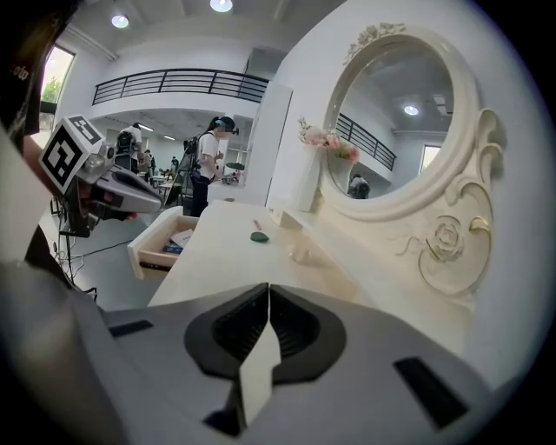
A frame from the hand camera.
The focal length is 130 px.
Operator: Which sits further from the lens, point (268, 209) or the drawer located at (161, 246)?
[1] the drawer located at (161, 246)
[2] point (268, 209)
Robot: 2
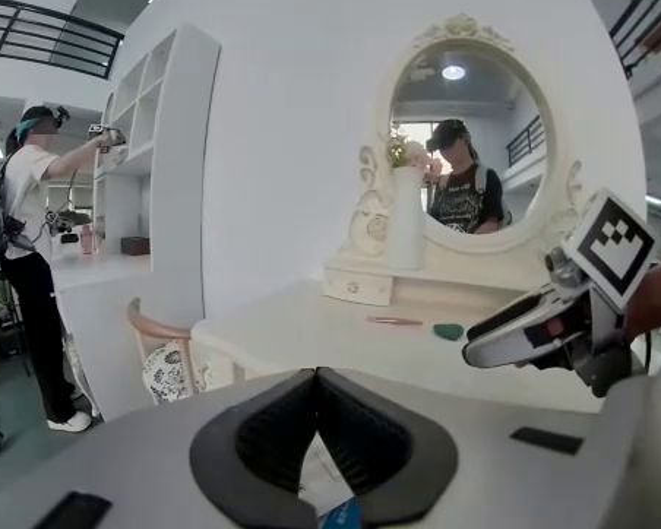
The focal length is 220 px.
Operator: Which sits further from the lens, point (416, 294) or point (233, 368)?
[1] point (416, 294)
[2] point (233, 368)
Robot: 1
